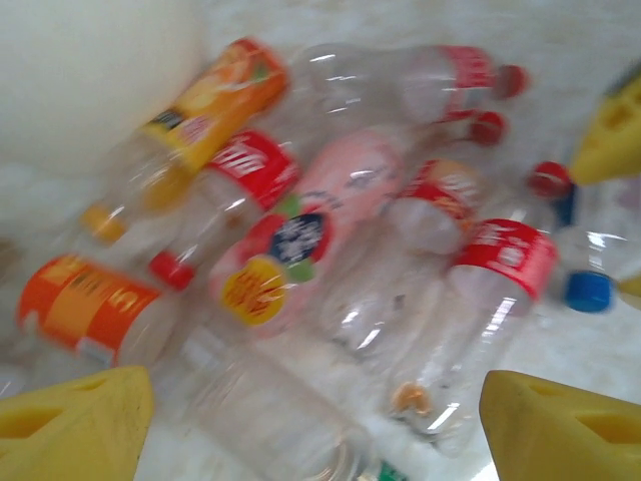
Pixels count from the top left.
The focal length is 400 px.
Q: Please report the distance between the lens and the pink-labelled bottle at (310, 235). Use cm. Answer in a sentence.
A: From where the picture was taken, the pink-labelled bottle at (310, 235) is about 26.3 centimetres away.
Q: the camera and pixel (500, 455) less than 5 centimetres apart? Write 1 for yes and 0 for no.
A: 0
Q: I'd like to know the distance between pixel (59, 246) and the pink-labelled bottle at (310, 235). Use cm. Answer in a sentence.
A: Measured in 3D, the distance from pixel (59, 246) to the pink-labelled bottle at (310, 235) is 20.9 centimetres.
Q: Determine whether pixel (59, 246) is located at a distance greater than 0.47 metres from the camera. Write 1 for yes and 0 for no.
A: 0
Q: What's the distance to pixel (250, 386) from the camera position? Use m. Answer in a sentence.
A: From where the picture was taken, pixel (250, 386) is about 0.285 metres away.
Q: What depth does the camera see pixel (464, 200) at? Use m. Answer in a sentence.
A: The camera is separated from pixel (464, 200) by 0.284 metres.
